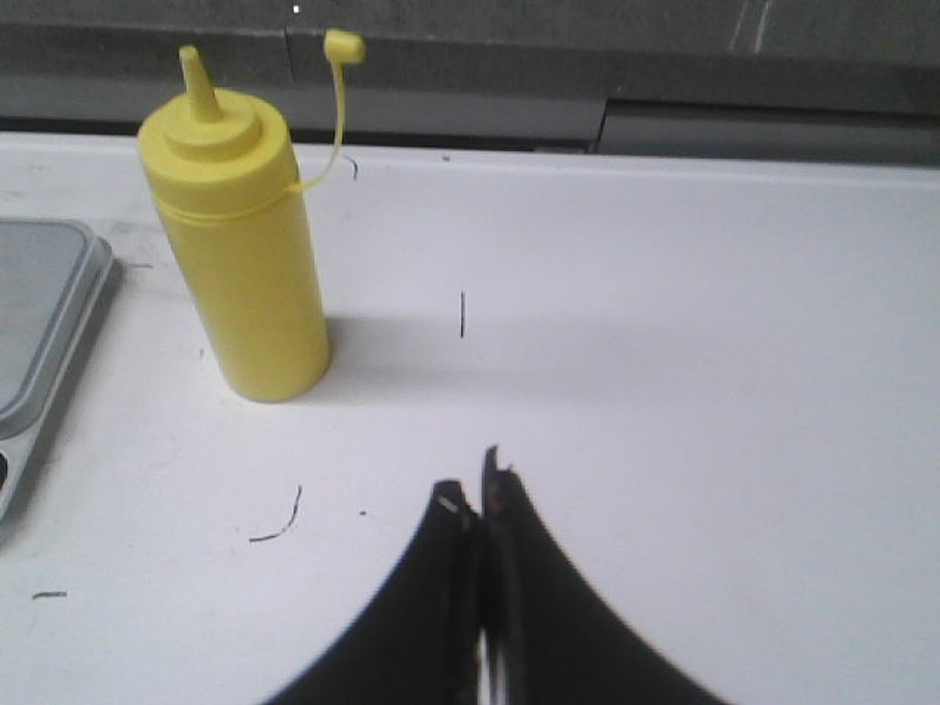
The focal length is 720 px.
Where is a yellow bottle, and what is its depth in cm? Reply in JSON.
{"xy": [216, 153], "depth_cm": 28.3}
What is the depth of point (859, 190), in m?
0.55
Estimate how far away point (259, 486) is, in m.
0.38
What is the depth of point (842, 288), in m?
0.48
